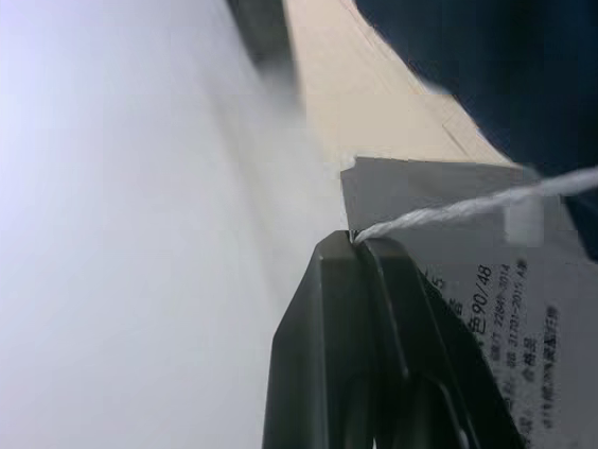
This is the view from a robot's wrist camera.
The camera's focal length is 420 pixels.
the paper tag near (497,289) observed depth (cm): 9.9
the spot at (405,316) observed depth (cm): 6.4
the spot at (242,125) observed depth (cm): 78.2
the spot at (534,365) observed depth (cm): 9.6
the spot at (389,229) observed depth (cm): 9.3
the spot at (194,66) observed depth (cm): 80.6
